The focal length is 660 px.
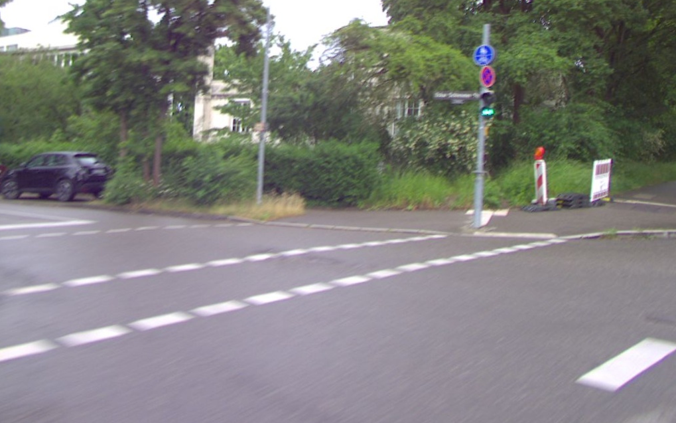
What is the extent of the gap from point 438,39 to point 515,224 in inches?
370

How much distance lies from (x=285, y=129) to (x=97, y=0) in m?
7.20

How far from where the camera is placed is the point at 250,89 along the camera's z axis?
24620mm

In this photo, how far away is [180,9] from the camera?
52.2 feet

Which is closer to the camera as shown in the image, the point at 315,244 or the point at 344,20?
the point at 315,244

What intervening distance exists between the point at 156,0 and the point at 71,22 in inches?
132

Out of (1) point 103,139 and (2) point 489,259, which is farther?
(1) point 103,139

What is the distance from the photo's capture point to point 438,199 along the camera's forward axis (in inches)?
704

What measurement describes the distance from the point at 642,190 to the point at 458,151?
7.00 meters

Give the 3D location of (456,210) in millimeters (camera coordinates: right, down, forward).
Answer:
(2804, -67, 17001)

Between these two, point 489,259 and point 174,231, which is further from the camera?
point 174,231

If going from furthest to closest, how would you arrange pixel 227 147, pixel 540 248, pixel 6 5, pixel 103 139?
pixel 6 5 → pixel 103 139 → pixel 227 147 → pixel 540 248

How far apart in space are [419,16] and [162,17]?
10269 millimetres

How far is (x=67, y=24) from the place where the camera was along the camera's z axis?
1706cm

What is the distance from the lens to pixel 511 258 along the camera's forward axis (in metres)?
9.99

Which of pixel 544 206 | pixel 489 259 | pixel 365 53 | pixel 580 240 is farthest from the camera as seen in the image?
pixel 365 53

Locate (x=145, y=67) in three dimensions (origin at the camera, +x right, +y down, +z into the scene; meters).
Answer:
(-5.83, -4.20, 19.27)

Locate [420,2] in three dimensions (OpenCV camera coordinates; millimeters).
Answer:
(2759, -6793, 22606)

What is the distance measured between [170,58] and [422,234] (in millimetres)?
8403

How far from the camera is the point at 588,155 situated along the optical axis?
21.9m

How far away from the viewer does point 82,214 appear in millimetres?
14379

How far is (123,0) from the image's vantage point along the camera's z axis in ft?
55.3

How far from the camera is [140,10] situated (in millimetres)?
16257
